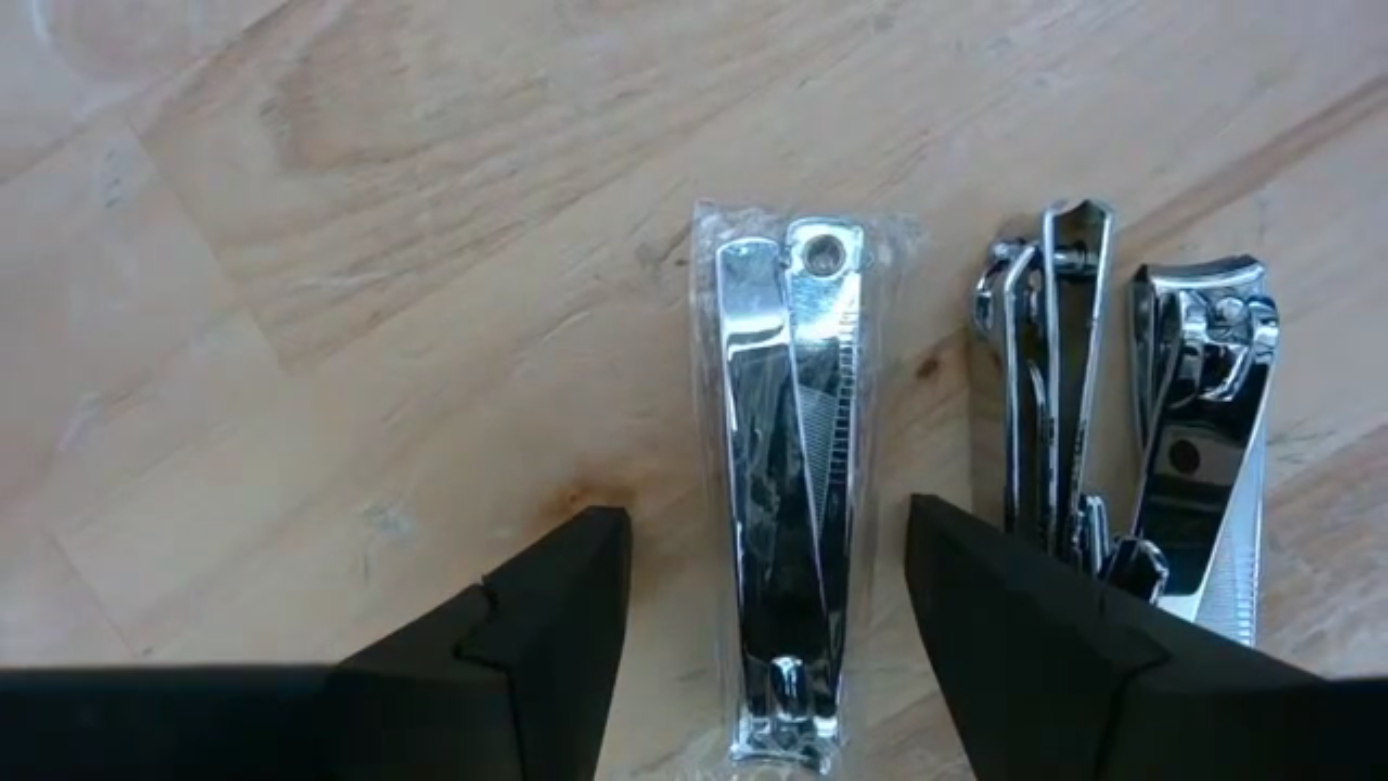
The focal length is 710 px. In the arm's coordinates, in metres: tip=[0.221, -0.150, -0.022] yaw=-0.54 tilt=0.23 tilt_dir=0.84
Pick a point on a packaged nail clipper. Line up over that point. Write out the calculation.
Packaged nail clipper: pixel (784, 489)
Where the gripper would land: (764, 520)
Gap right in the image ≈ 0.001 m
Gap up in the image ≈ 0.009 m
Image right, in the arm's axes = (cos(yaw), sin(yaw)) = (cos(-0.54), sin(-0.54)) = (0.858, -0.514)
Image up, in the arm's axes = (-sin(yaw), cos(yaw)) = (0.514, 0.858)
Move = gap right · image right + gap up · image up = 0.001 · (0.858, -0.514) + 0.009 · (0.514, 0.858) = (0.005, 0.007) m
New position = tip + move = (0.221, -0.150) + (0.005, 0.007) = (0.226, -0.143) m
Distance to move = √(0.005² + 0.007²) = 0.009 m
Lined up before moving (within 0.02 m)? 0.009 < 0.02, so yes
